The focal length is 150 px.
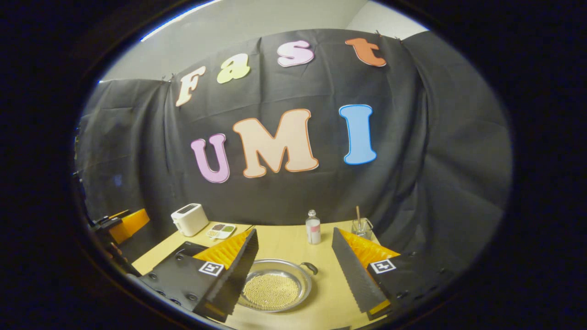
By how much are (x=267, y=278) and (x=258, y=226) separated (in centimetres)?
42.5

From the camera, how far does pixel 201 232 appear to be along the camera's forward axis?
2.257 ft

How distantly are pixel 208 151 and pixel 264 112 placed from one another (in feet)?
1.282

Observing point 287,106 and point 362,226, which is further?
point 287,106

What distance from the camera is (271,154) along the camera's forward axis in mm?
667

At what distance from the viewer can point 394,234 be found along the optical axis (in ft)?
2.145

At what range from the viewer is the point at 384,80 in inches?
19.17

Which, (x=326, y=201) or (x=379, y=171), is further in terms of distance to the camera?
(x=326, y=201)

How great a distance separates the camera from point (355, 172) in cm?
64.1

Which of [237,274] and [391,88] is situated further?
[391,88]

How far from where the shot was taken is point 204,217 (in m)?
0.771

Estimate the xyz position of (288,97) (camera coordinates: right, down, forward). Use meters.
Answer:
(-0.023, -0.363, 0.589)

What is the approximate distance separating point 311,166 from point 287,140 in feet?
0.547

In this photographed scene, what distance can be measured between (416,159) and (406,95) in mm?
371

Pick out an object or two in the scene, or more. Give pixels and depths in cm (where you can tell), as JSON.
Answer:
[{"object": "pot", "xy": [275, 286]}, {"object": "bottle", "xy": [313, 228], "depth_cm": 55.2}]

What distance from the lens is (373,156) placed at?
23.92 inches

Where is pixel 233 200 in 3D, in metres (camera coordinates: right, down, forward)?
(-0.342, 0.200, 0.763)

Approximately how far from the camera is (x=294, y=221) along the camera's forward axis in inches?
29.84
